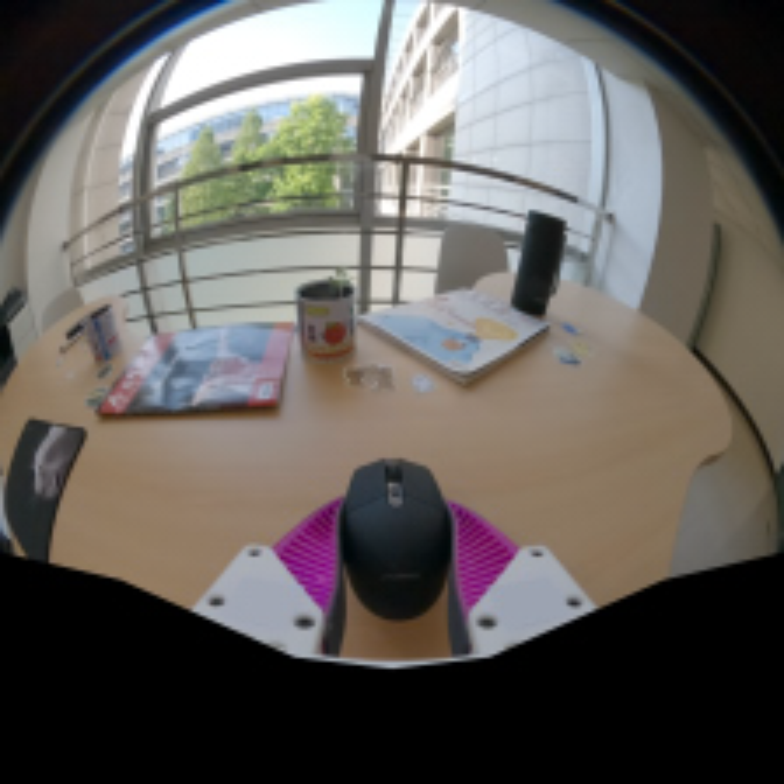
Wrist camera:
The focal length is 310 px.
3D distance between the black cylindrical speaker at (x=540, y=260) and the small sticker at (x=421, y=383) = 38cm
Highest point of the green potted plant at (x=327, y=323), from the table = 9cm
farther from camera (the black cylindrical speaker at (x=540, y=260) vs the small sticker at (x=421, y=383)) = The black cylindrical speaker
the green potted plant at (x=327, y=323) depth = 34cm
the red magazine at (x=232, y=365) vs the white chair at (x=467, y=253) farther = The white chair
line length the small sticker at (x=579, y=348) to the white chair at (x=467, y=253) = 89cm
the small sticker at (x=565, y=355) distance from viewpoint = 44cm
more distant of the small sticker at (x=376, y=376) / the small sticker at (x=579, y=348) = The small sticker at (x=579, y=348)
